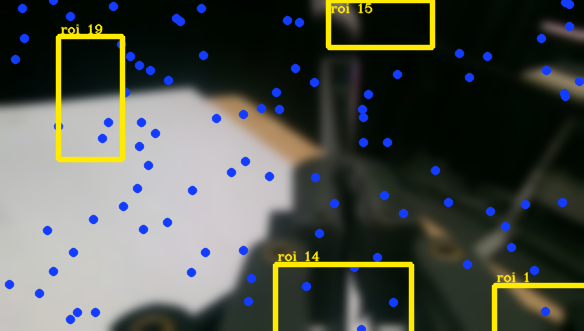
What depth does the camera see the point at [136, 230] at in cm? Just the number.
36.6
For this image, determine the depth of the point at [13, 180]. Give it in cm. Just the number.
38.9
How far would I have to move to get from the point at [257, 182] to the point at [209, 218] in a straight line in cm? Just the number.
9.2
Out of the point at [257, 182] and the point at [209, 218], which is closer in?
point at [209, 218]
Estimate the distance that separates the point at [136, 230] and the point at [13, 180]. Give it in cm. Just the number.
13.9
